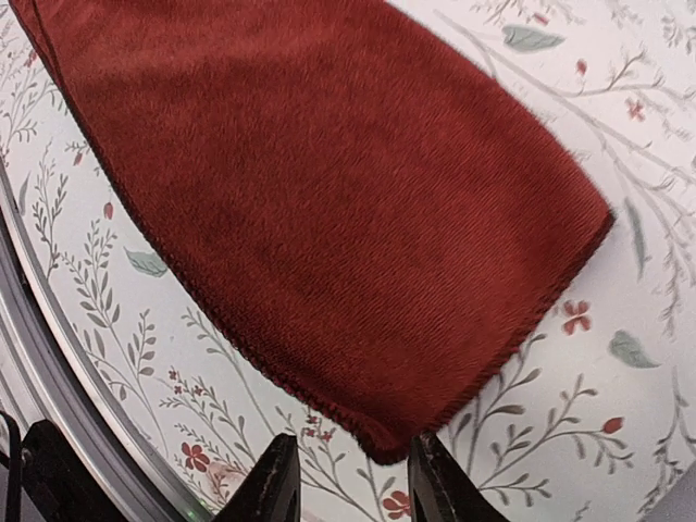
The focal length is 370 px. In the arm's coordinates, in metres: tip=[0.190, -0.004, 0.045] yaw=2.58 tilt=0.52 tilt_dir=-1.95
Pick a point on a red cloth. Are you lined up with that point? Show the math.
Red cloth: pixel (363, 211)
Going straight down, the gripper lands at: (364, 408)
Offset right in the picture ≈ 0.002 m
Offset up in the picture ≈ 0.072 m
Picture right, in the arm's axes = (cos(yaw), sin(yaw)) = (cos(2.58), sin(2.58)) = (-0.846, 0.533)
Picture up, in the arm's axes = (-sin(yaw), cos(yaw)) = (-0.533, -0.846)
Move = offset right · picture right + offset up · picture up = 0.002 · (-0.846, 0.533) + 0.072 · (-0.533, -0.846) = (-0.040, -0.060) m
New position = tip + move = (0.190, -0.004) + (-0.040, -0.060) = (0.150, -0.064) m
Length of the move = √((-0.040)² + (-0.060)²) = 0.072 m
Lined up (within 0.02 m)? 0.072 ≥ 0.02, so no
